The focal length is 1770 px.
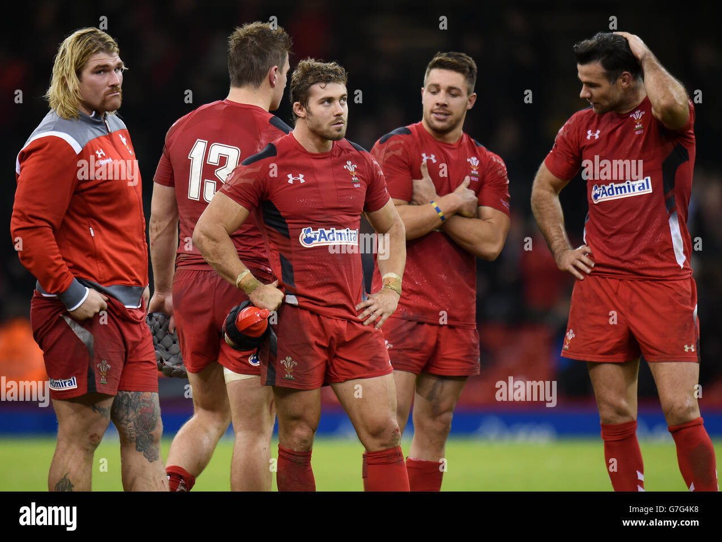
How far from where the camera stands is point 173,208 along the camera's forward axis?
33.7 ft

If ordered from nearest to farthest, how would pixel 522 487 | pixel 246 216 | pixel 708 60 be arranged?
pixel 246 216 < pixel 522 487 < pixel 708 60

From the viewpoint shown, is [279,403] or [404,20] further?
[404,20]

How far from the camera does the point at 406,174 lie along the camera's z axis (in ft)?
35.2

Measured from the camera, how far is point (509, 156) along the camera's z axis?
2431cm

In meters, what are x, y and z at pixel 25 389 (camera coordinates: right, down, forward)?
(-3.84, 1.35, 20.23)

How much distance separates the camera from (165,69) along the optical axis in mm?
25497

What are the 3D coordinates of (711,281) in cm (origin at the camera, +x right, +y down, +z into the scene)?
(448, 13, 2261)

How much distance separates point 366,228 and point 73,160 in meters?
13.7

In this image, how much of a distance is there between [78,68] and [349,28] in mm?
18471

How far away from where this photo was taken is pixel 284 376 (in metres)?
8.53

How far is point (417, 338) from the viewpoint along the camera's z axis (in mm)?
10532

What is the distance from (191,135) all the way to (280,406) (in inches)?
73.6

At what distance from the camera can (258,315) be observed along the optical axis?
8.27 meters

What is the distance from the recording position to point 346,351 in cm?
866

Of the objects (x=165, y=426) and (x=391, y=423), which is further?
(x=165, y=426)

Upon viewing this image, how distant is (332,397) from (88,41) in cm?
1320

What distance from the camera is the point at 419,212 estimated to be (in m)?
10.4

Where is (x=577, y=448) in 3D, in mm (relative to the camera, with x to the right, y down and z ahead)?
(2438, 1989, 19909)

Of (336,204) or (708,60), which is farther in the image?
(708,60)

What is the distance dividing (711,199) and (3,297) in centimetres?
944

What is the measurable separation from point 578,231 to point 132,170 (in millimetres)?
15856

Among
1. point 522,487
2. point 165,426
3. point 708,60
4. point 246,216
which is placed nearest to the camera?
point 246,216
